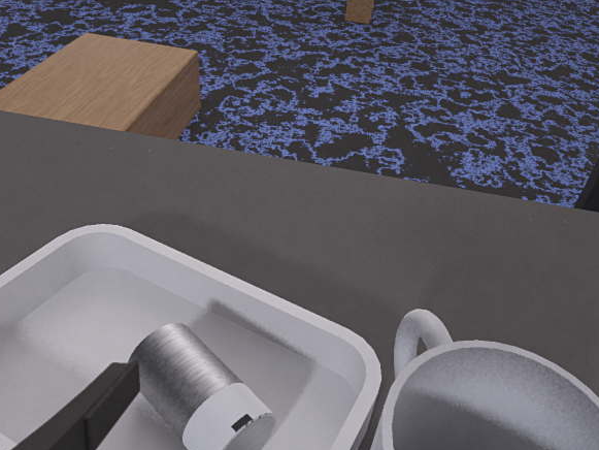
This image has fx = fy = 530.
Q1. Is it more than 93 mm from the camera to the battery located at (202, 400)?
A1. yes

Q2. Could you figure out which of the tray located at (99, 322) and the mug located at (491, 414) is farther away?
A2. the tray

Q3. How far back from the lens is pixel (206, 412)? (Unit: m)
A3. 0.205 m

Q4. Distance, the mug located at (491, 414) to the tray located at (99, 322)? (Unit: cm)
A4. 19.2 cm

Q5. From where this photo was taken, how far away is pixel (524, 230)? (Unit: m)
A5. 0.365 m

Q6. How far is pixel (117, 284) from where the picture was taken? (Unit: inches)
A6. 11.6 in

